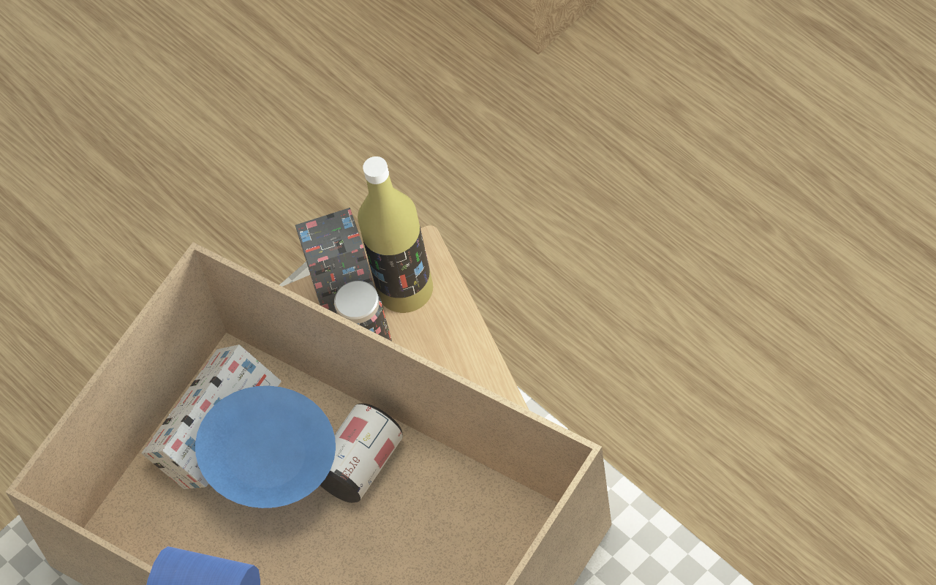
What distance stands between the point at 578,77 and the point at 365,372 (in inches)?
53.05

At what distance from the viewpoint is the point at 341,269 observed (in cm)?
321.5

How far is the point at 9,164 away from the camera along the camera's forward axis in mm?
4433

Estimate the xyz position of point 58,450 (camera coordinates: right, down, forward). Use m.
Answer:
(-0.503, 0.194, 3.080)

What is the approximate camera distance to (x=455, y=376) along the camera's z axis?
303.9 cm

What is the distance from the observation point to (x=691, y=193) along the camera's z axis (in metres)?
4.258

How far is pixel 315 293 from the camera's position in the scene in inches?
132.91

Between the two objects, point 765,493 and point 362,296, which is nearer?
point 362,296

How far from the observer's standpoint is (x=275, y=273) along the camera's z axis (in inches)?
167.81

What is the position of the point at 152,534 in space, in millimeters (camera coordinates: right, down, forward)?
(-405, 311, 3216)

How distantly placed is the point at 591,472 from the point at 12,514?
56.07 inches

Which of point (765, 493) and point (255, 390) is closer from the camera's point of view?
point (255, 390)

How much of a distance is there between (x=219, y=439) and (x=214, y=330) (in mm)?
197

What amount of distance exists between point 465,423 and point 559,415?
0.948 metres

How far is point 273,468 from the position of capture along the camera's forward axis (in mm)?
3168

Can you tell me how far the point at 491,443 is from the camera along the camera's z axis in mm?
3140
